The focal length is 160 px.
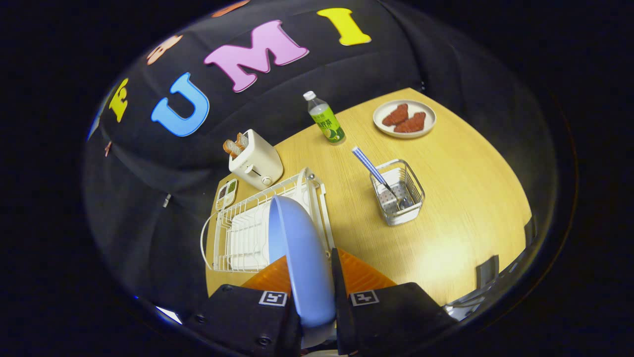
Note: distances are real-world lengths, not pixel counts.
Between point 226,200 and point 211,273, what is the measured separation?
40.0cm

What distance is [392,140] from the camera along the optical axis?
402 millimetres

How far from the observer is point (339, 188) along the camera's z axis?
40.6 centimetres

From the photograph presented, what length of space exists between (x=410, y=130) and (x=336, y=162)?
23.8 centimetres

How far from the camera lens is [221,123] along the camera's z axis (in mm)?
578

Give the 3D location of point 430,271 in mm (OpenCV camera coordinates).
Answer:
(197, 178, 200)

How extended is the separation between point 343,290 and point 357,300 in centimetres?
1.7

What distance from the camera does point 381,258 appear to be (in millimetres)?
269

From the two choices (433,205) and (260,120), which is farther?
(260,120)

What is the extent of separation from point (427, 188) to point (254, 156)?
18.05 inches

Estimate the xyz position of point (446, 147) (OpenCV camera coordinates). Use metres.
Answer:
(0.317, -0.109, 0.309)

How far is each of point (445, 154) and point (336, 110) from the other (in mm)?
530

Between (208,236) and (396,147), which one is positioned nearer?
(396,147)

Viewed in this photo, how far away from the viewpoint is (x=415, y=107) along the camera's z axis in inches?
15.58

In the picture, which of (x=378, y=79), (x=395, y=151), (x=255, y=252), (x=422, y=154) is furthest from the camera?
(x=378, y=79)

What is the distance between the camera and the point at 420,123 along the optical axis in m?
0.358

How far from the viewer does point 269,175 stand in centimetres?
49.8

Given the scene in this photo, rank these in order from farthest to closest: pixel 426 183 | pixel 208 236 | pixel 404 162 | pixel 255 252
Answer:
pixel 208 236
pixel 255 252
pixel 426 183
pixel 404 162

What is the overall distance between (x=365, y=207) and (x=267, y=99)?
597 mm

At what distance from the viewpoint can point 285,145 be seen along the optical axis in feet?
2.097

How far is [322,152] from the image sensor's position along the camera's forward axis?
505 millimetres

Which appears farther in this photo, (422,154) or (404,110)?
(404,110)

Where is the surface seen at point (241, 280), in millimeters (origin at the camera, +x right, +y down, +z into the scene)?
(-257, 354, 391)
